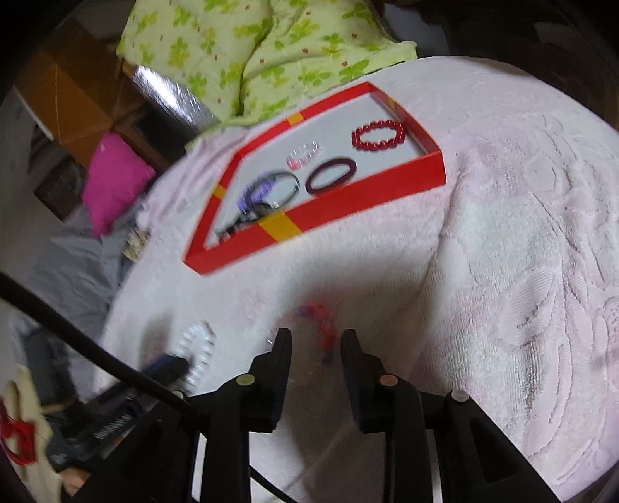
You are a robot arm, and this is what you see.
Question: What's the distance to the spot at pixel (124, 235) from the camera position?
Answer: Roughly 0.622 m from the viewpoint.

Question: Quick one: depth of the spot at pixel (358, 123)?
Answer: 0.255 m, roughly.

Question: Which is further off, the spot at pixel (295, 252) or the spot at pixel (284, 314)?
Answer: Probably the spot at pixel (295, 252).

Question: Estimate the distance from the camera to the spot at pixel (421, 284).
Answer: Roughly 0.124 m from the viewpoint.

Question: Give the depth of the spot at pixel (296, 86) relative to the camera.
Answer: 0.554 m.

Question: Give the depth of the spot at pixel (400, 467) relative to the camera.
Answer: The spot at pixel (400, 467) sits about 0.042 m away.

